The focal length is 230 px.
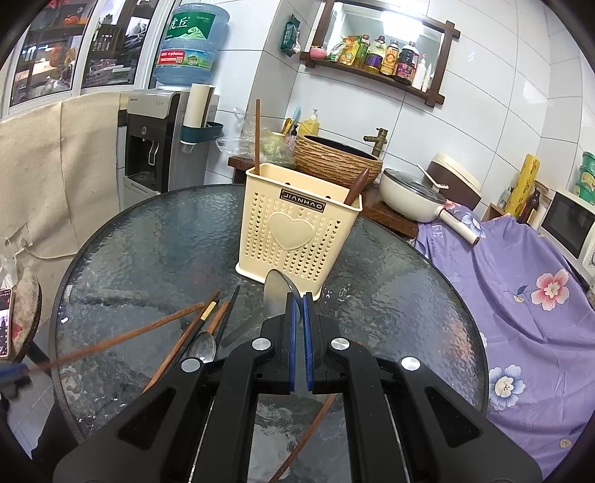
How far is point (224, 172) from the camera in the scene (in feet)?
3.241

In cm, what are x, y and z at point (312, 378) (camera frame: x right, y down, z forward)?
(0.6, 4.8, 6.9)

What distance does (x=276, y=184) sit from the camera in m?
0.256

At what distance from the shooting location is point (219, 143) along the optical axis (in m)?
0.854

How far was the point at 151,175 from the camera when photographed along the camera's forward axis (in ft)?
2.664

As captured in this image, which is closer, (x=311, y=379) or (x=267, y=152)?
(x=311, y=379)

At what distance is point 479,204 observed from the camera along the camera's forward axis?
98.1cm

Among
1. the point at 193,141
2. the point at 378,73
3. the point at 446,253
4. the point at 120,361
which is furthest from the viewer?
the point at 378,73

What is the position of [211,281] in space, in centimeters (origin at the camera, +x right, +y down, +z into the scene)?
(-12.3, 5.9, 31.0)

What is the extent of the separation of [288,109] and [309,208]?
3.720 feet

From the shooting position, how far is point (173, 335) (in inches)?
8.64

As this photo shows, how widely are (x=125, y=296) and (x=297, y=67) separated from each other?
1.298 metres

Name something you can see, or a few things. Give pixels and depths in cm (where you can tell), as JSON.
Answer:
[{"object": "dark wooden handle", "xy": [357, 185], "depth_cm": 29.1}, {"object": "metal spoon", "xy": [277, 293]}, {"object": "desk", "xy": [148, 241], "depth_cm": 33.6}, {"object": "holder", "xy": [301, 230], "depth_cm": 27.7}, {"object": "long wooden stick", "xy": [257, 137]}]

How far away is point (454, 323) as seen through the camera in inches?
13.94

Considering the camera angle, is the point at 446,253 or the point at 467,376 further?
the point at 446,253

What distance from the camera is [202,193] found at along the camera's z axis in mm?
537

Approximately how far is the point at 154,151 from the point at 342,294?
0.878 m

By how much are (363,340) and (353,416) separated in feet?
0.878
